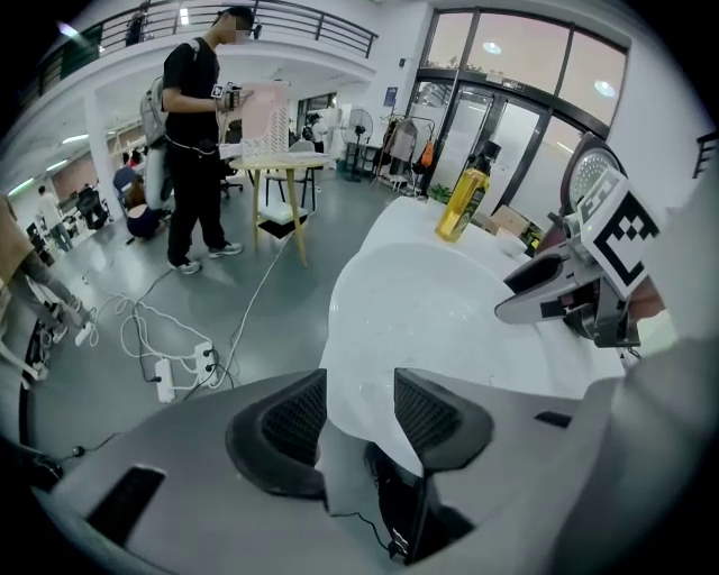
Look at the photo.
**What's the camera's distance to the point at [316, 160]? Reply in plain English.**
The range from the camera to the point at [316, 160] is 0.74 m.

**Figure out whether the point at [298, 173] or the yellow oil bottle at pixel [463, 201] is nearer the camera. Reply in plain English.**
Looking at the yellow oil bottle at pixel [463, 201] and the point at [298, 173], what sits nearer the lens is the yellow oil bottle at pixel [463, 201].

**camera distance: the point at [262, 188] less than the white round steamer tray at pixel [438, 316]?**
no

**Looking at this photo, would you say the point at [325, 144] is nearer to the camera than the point at [435, 176]?**
no

**Which has the larger depth value, the point at [247, 183] or the point at [293, 321]? Reply in plain English.**
For the point at [247, 183] versus the point at [293, 321], the deeper object is the point at [247, 183].

**How far does the yellow oil bottle at pixel [463, 201] sit from the white round steamer tray at pixel [438, 316]? Reply in plain English.**
Taking depth into account, the white round steamer tray at pixel [438, 316] and the yellow oil bottle at pixel [463, 201] are 0.24 m apart.

